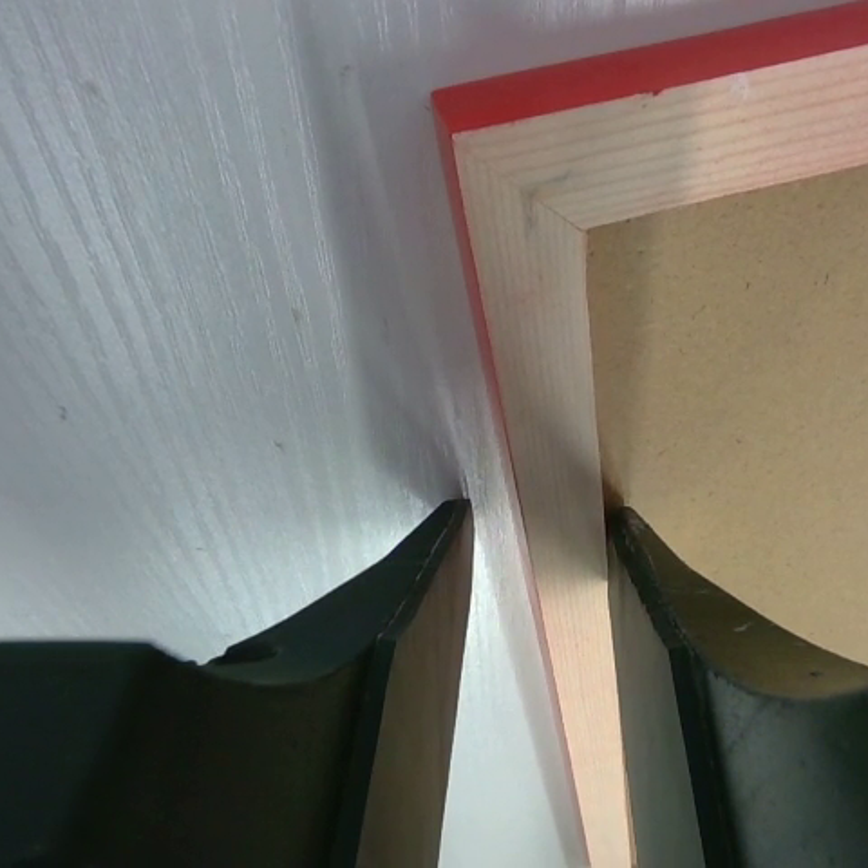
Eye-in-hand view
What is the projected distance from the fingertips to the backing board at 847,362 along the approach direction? About 1.5 centimeters.
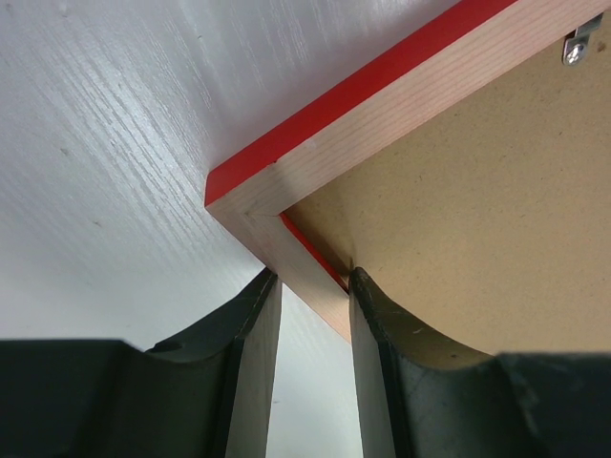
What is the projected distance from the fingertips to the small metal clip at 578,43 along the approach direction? About 3.0 centimeters.
